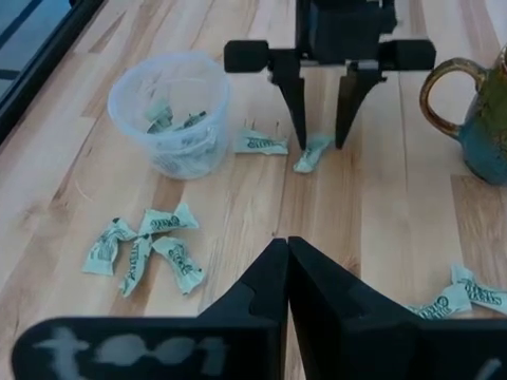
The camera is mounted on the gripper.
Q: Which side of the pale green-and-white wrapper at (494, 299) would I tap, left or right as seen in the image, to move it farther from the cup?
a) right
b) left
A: b) left
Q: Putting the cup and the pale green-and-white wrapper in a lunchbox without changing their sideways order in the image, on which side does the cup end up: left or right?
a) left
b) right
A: a) left
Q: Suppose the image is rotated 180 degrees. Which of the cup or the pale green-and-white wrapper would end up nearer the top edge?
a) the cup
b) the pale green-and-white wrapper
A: b) the pale green-and-white wrapper
